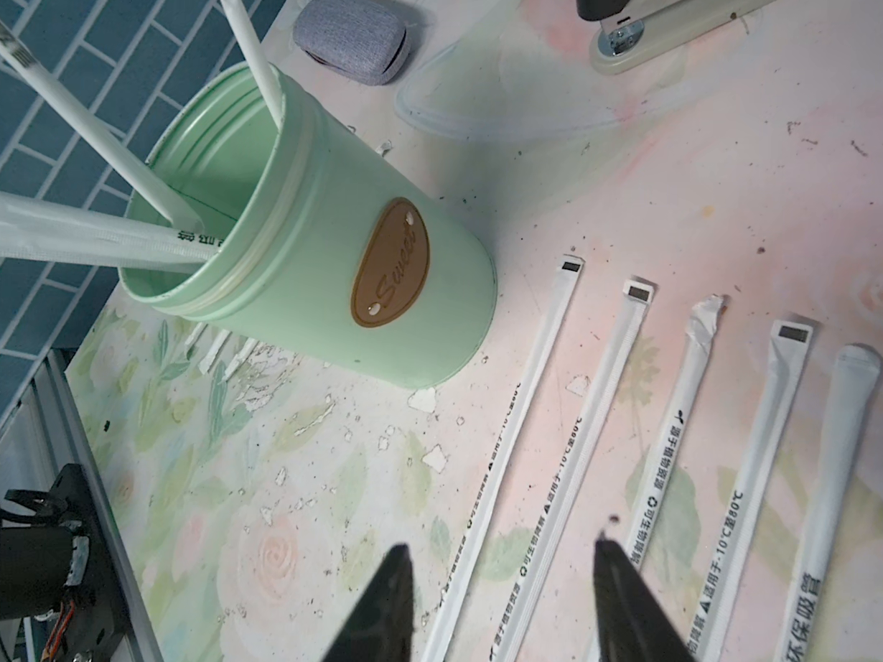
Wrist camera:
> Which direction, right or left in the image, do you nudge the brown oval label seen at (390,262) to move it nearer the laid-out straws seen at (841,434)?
Right.
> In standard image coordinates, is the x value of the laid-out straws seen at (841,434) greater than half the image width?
Yes.
